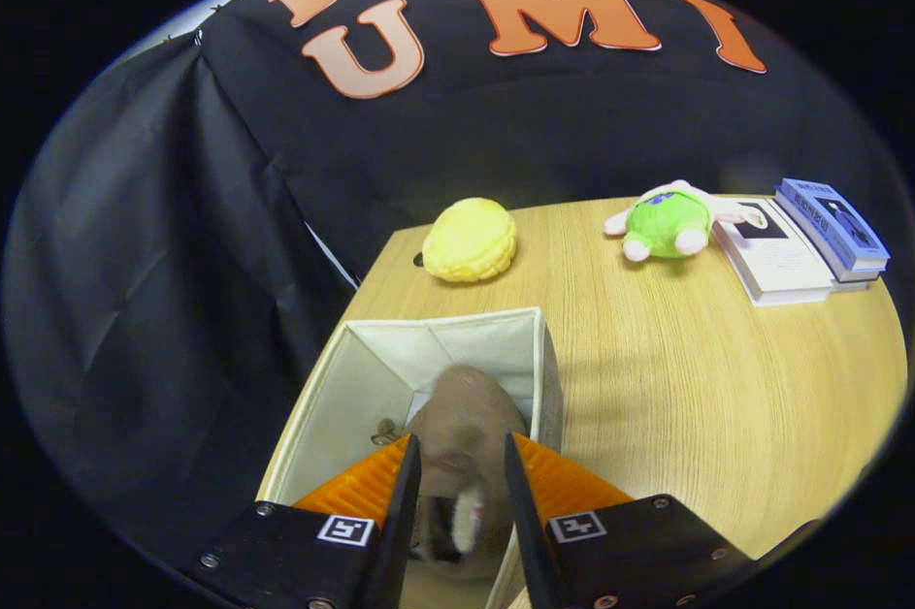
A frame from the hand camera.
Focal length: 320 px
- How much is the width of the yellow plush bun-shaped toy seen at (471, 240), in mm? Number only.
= 148
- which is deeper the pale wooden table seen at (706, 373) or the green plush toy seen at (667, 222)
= green plush toy
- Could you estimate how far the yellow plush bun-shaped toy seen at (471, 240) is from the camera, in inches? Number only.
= 18.3
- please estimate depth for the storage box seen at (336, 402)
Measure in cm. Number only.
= 26.3
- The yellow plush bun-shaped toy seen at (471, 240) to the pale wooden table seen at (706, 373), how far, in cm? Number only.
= 38.6
